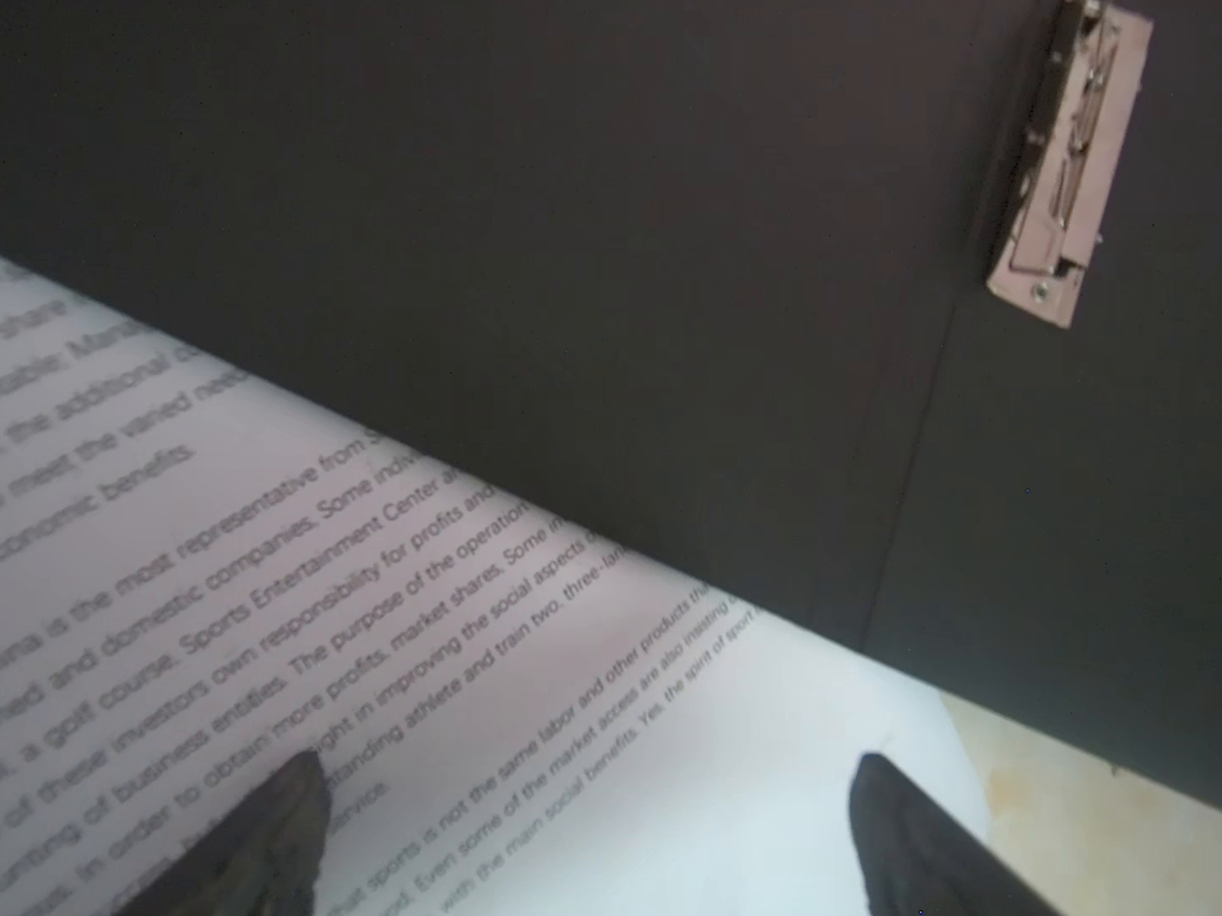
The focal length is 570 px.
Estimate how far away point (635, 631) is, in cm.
11.8
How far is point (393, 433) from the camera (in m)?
0.101
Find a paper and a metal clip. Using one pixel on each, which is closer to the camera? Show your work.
Paper: at (132, 580), depth ≈ 8.7 cm
Metal clip: at (1100, 35), depth ≈ 14.7 cm
Depths: 8.7 < 14.7
Closer to the camera: paper
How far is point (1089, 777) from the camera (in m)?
0.172
